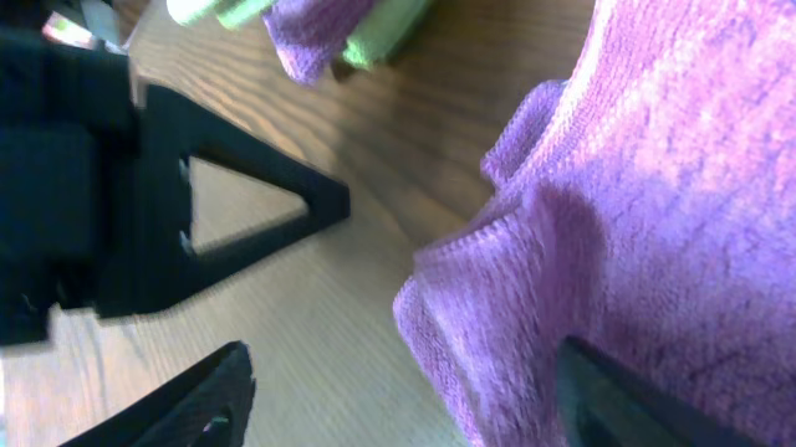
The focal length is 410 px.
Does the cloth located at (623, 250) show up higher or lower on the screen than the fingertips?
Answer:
Higher.
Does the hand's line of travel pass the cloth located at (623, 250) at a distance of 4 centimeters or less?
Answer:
No.
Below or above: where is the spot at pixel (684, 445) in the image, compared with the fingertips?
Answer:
Below.
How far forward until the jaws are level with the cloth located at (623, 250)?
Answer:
Approximately 4 centimeters.
